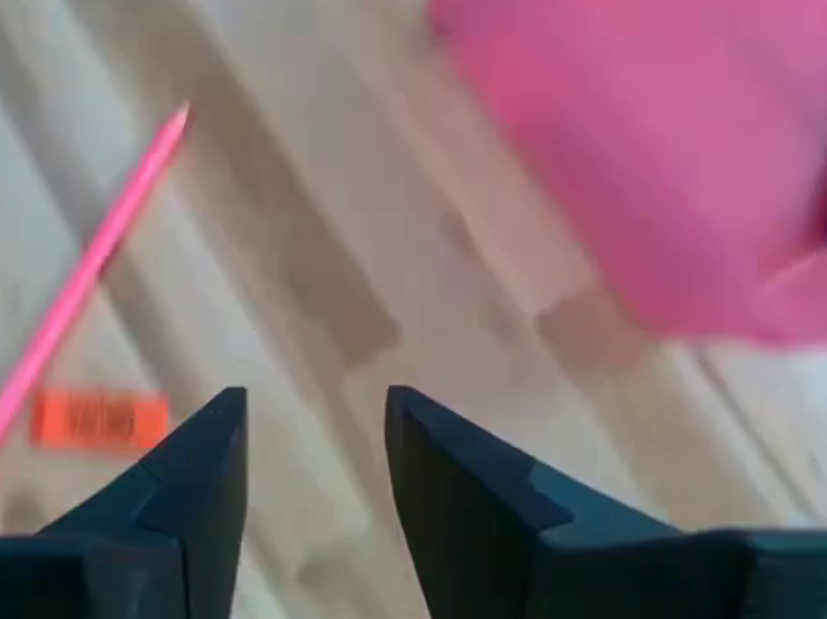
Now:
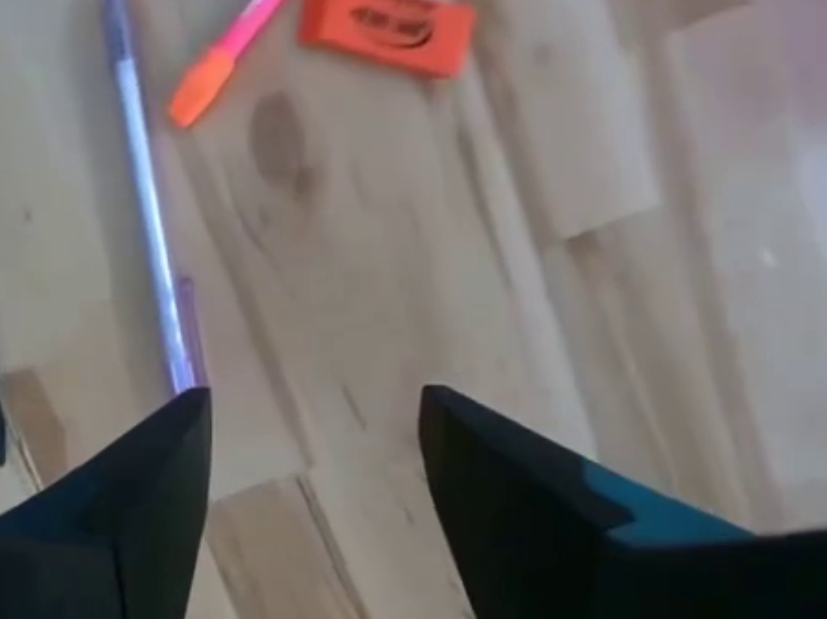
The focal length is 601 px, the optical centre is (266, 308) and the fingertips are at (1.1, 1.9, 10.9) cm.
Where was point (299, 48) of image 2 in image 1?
[32, 451]
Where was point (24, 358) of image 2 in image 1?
out of view
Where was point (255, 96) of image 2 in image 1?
[3, 491]
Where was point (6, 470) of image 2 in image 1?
out of view
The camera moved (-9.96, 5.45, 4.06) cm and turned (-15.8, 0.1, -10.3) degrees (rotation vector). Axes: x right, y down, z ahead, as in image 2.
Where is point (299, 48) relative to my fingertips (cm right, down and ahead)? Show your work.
Same point in image 1: (32, 451)
Lens distortion: small
Without the rotation = (32, 451) rotated by (15.8, -0.1, 10.3) degrees = (28, 240)
Parallax in x = 28 - 299 = -271 px
Pixels from centre = 28 - 266 = -238 px
Depth = (focal length × move right - pixels from centre × move ahead) / parallax = (601 × (-9.96) - (-238) × 4.06) / (-271) = (-5985.96 - (-966.28)) / (-271) = -5019.68 / (-271) = 18.5 cm
Right of the camera = (x - centre x) × depth / focal length = (299 - 266) × 18.5 / 601 = 1.0 cm
Down from the camera = (y - centre y) × depth / focal length = (48 - 308) × 18.5 / 601 = -8.0 cm
From the fingertips = (right, down, depth) - fingertips = (1.0, -8.0, 18.5) - (1.1, 1.9, 10.9) = (-0.1, -9.9, 7.6) cm
Would the fingertips close on that exact spot? no
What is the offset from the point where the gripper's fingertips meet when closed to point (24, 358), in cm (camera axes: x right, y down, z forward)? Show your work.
Same point in image 1: out of view, so can't triangulate
Depth ≈ 19.2 cm
Right of the camera = (x - centre x) × depth / focal length = (24 - 266) × 19.2 / 601 = -7.7 cm
Down from the camera = (y - centre y) × depth / focal length = (358 - 308) × 19.2 / 601 = 1.6 cm
From the fingertips = (right, down, depth) - fingertips = (-7.7, 1.6, 19.2) - (1.1, 1.9, 10.9) = (-8.8, -0.3, 8.3) cm
Would the fingertips close on that exact spot? no
